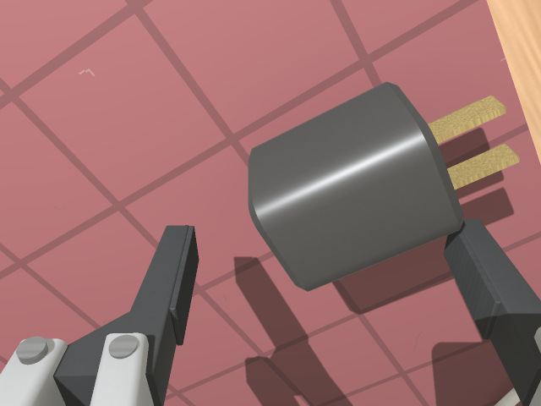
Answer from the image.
the plug at x=363, y=183 camera depth (m): 0.093
the spot at pixel x=99, y=143 distance to camera (m): 0.122
camera proximity the spot at pixel x=116, y=192 vs the spot at pixel x=386, y=99: spot at pixel x=386, y=99
nearer of the spot at pixel x=175, y=324 and the spot at pixel x=188, y=344: spot at pixel x=175, y=324
estimated 3D distance, the spot at pixel x=188, y=344 to the plug at x=363, y=183 (m): 0.100
viewer distance to the spot at pixel x=289, y=128 (m): 0.122
the spot at pixel x=486, y=219 camera range (m): 0.140
the spot at pixel x=386, y=99 ↔ the spot at pixel x=116, y=192 distance (m): 0.075
